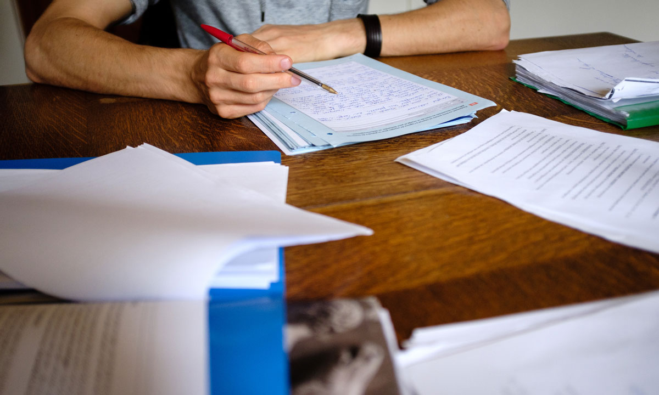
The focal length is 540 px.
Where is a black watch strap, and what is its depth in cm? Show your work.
Pixel: (372, 34)
Edge pixels: (369, 14), (375, 56)
Span in pixels = sqrt((375 - 369)^2 + (56 - 14)^2) = 42 px
Actual span ≈ 5.0 cm
Depth = focal length * actual span / span in pixels = 540 * 5.0 / 42 = 64.3 cm
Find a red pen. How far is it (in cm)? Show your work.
Pixel: (251, 49)
Edge pixels: (201, 26), (336, 92)
Span in pixels = sqrt((336 - 201)^2 + (92 - 26)^2) = 150 px
Actual span ≈ 13.1 cm
Depth = focal length * actual span / span in pixels = 540 * 13.1 / 150 = 47.2 cm
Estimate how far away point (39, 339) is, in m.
0.242
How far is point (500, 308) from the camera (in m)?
0.262
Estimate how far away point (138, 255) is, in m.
0.268
